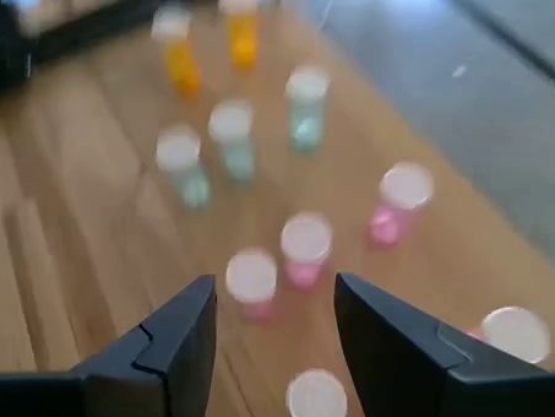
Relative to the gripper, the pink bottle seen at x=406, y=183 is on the right.
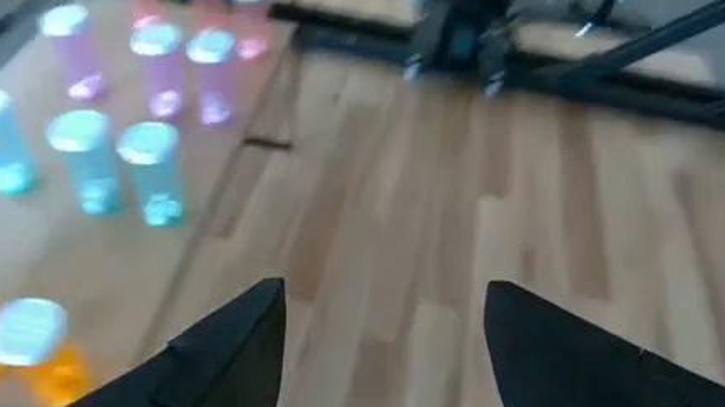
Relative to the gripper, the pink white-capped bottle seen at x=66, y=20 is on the left.
